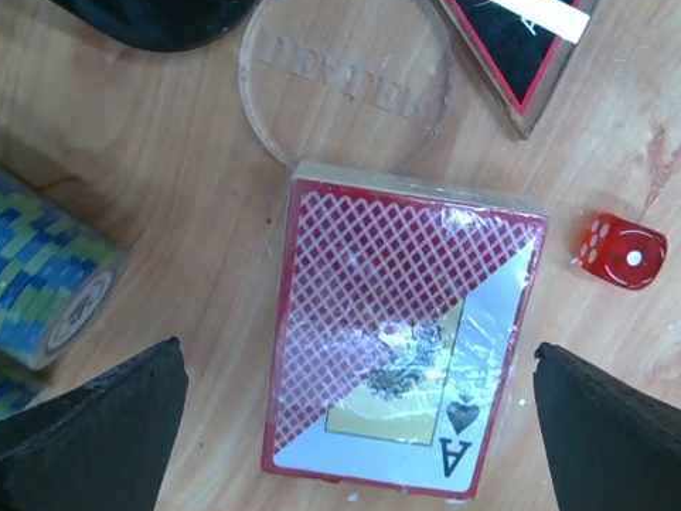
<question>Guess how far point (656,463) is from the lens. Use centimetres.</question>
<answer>8.5</answer>
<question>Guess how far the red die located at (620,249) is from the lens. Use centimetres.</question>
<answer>16.2</answer>
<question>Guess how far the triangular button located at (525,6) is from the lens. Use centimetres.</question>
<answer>15.9</answer>
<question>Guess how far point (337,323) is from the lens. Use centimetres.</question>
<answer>16.2</answer>
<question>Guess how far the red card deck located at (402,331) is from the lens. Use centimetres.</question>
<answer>16.2</answer>
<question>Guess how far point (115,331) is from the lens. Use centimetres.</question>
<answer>19.5</answer>
